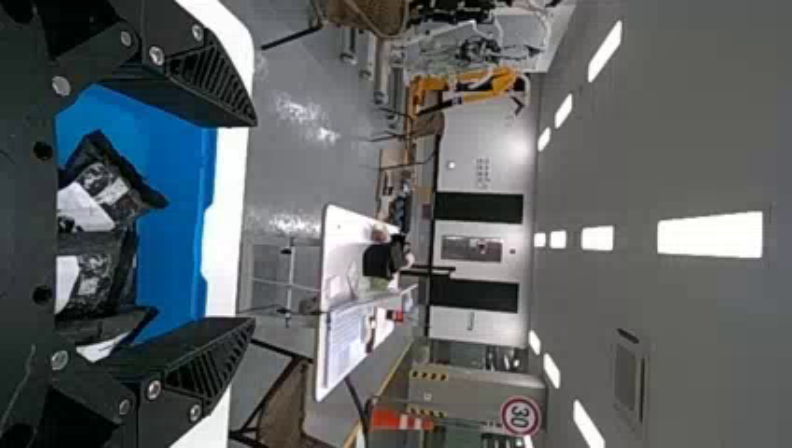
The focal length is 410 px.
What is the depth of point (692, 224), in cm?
290.8
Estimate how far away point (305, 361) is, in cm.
176.7
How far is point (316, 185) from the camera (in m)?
3.056
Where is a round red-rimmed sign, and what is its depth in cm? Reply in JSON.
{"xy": [520, 415], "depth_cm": 477.6}
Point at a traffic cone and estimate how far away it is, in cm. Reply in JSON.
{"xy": [389, 420], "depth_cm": 467.2}
